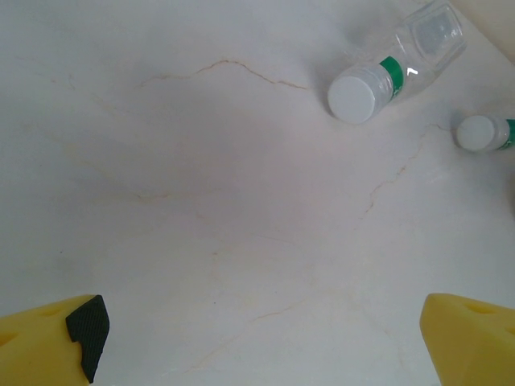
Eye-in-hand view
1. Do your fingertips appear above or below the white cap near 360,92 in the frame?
below
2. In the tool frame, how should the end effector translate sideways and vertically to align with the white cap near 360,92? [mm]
right: 69 millimetres / up: 40 millimetres
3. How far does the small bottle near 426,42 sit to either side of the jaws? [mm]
right: 131 millimetres
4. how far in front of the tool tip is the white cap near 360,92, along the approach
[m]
0.160 metres
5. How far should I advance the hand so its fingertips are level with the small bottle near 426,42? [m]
0.207 metres
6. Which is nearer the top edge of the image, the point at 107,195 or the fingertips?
the point at 107,195
